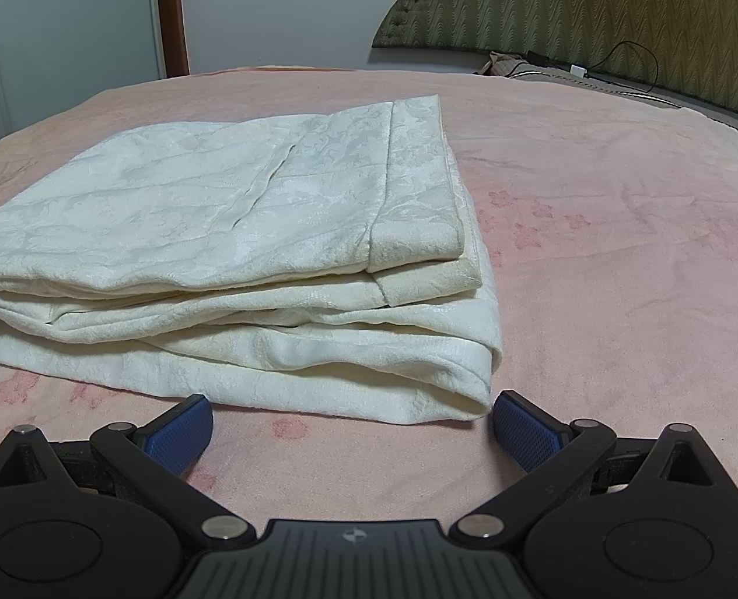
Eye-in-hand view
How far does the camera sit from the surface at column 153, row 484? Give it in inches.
2.5
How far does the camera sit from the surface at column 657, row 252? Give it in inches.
8.6
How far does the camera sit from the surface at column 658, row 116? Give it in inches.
19.8
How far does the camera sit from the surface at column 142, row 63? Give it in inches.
45.5
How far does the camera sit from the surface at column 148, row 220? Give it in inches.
7.3
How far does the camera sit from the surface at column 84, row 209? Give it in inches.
7.4
